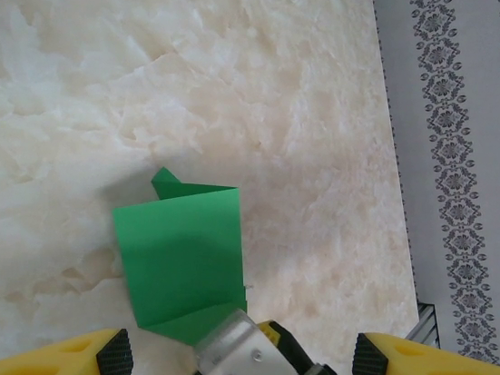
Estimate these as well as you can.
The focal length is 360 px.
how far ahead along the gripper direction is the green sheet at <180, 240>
16.7 centimeters.

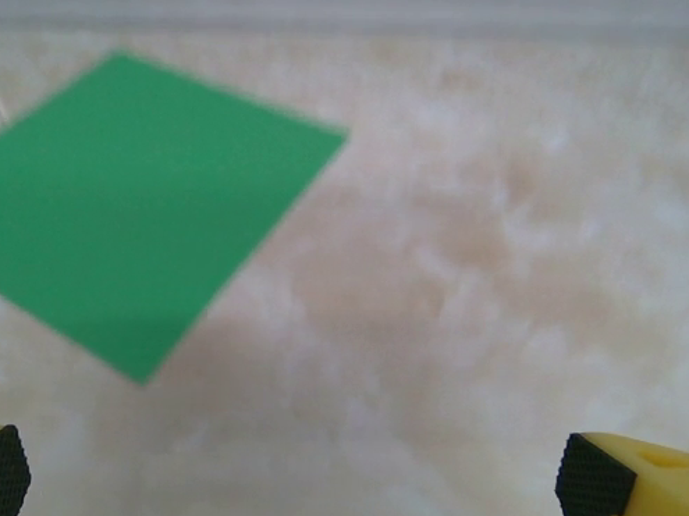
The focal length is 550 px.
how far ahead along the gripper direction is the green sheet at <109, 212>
20.3 centimeters.

